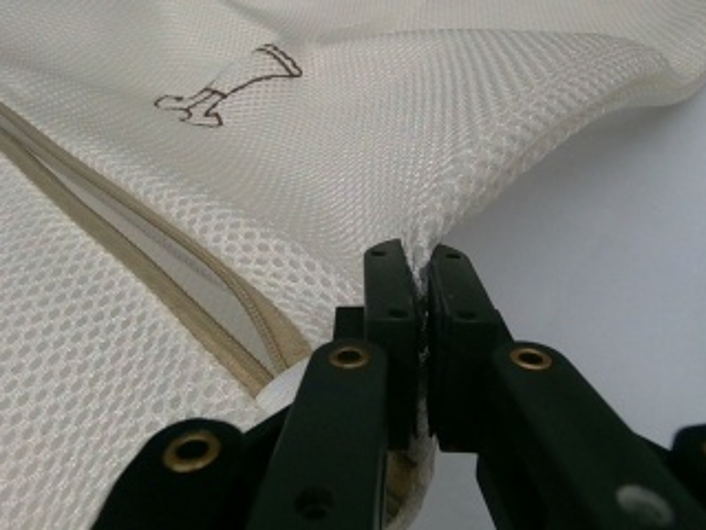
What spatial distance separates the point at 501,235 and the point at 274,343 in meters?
0.13

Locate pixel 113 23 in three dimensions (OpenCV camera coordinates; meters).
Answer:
(-0.148, -0.149, 0.299)

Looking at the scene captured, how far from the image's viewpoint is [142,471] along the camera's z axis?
0.180 ft

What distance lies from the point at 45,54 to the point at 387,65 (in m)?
0.20

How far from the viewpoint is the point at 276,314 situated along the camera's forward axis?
0.12 m

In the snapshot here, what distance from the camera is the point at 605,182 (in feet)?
0.71

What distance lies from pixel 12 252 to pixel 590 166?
237 mm

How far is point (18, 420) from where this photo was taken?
113mm

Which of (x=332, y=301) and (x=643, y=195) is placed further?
(x=643, y=195)

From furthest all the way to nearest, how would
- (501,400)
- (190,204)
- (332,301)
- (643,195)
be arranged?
1. (643,195)
2. (190,204)
3. (332,301)
4. (501,400)

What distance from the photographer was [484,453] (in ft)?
0.25

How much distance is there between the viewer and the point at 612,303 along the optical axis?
0.18 metres

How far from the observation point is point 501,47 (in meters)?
0.18

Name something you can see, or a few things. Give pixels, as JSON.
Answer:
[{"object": "mesh", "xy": [367, 142]}]

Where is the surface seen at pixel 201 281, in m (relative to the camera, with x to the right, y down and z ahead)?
(-0.042, 0.005, 0.135)

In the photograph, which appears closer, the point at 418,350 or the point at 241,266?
the point at 418,350

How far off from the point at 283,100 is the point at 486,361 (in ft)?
0.66

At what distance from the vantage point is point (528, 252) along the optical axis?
19.8cm
